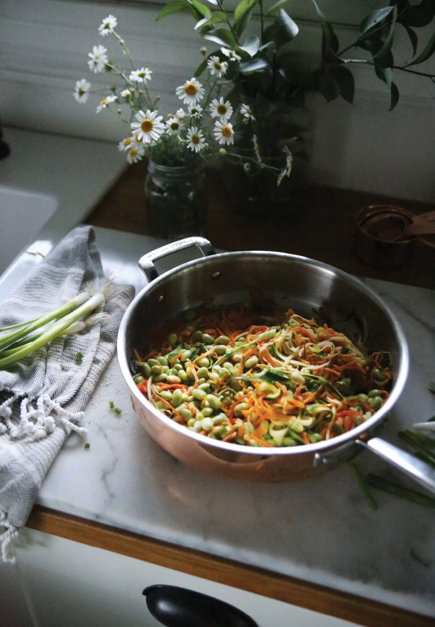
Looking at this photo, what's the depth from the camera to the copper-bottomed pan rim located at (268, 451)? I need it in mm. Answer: 891 mm
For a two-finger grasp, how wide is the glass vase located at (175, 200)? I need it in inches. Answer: 3.1 in
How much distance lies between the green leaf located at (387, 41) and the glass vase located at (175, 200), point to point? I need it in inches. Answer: 13.3 in
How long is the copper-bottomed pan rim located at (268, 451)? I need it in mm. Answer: 296 mm
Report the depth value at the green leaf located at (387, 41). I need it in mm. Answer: 1098 mm
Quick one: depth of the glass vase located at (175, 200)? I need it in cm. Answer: 123.7 cm
